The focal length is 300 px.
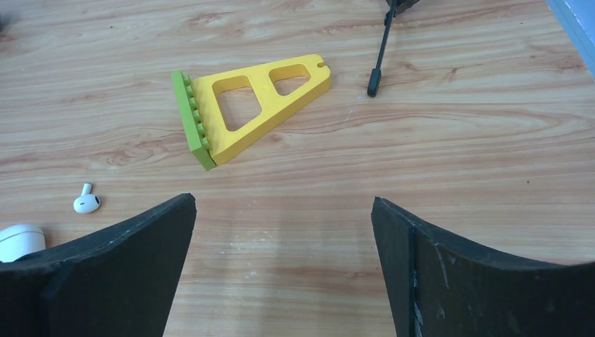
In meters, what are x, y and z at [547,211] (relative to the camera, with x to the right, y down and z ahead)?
(0.170, 0.030, 0.200)

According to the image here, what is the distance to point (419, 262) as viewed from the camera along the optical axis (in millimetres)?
91

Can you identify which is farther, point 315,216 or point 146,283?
point 315,216

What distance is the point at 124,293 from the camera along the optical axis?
86 millimetres

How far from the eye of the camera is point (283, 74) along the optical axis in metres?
0.29

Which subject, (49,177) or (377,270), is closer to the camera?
(377,270)

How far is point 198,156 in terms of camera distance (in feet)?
0.78

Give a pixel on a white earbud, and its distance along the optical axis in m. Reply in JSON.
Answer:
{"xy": [87, 202], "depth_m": 0.247}

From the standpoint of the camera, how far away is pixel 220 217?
23.3 centimetres

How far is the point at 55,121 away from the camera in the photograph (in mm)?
315

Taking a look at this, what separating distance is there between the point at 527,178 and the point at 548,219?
3.0 centimetres

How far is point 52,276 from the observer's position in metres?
0.06

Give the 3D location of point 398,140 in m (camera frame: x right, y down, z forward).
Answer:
(0.084, -0.021, 0.243)

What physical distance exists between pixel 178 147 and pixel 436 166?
218 millimetres

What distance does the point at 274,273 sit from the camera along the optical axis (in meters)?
0.21

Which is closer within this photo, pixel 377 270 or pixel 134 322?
pixel 134 322

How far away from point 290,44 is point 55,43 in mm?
317

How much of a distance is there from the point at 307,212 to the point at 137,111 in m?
0.21
